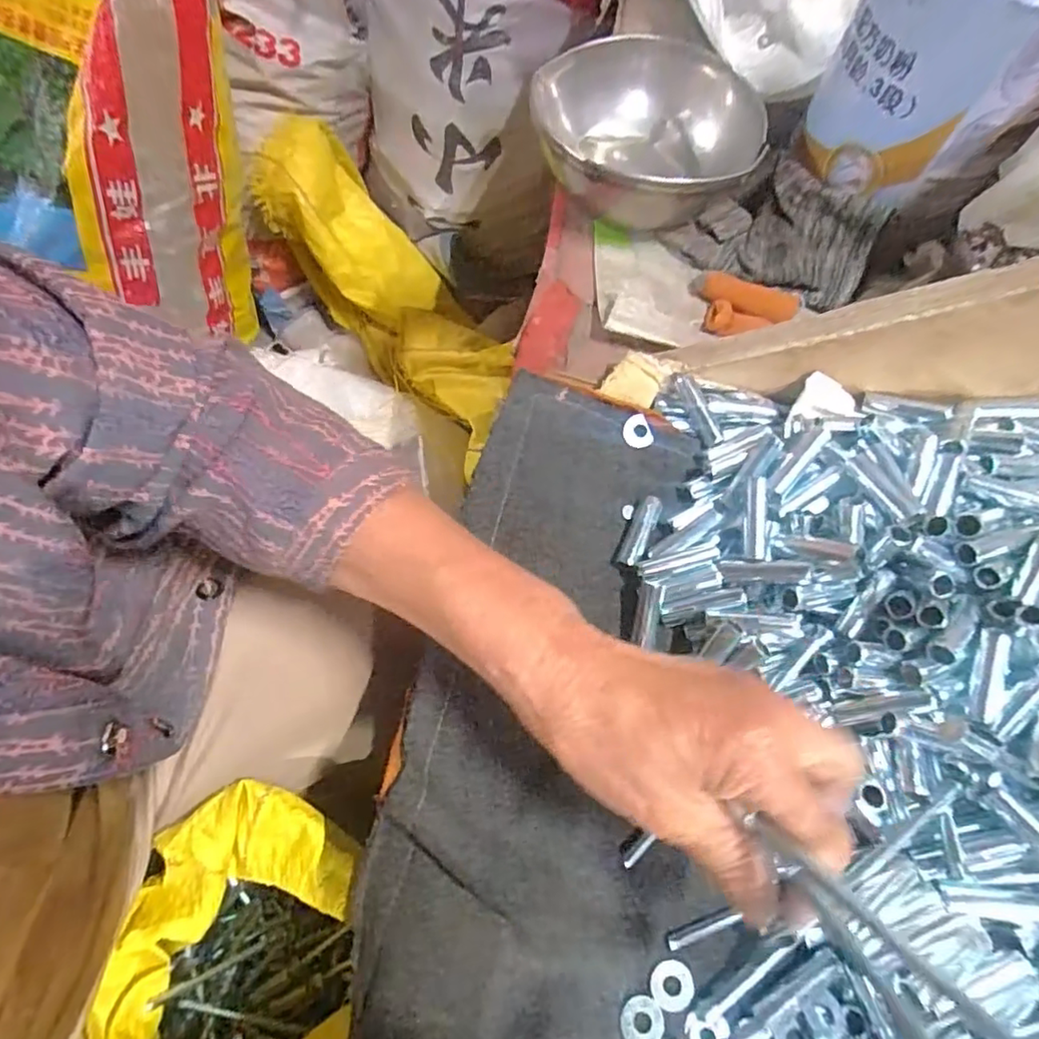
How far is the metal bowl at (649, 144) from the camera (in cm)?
40.4
